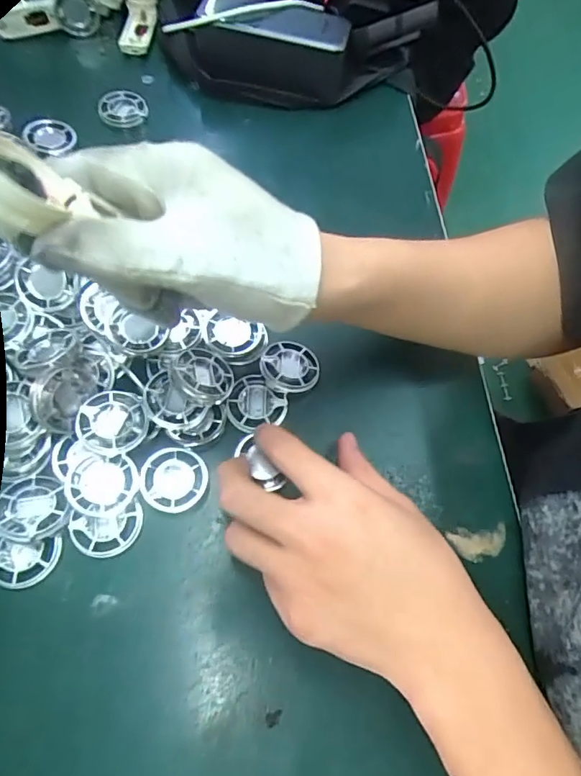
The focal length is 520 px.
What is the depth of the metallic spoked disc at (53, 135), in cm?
41.9
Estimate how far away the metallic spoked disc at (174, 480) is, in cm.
30.7
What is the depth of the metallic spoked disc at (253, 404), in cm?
33.0
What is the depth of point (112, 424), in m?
0.293
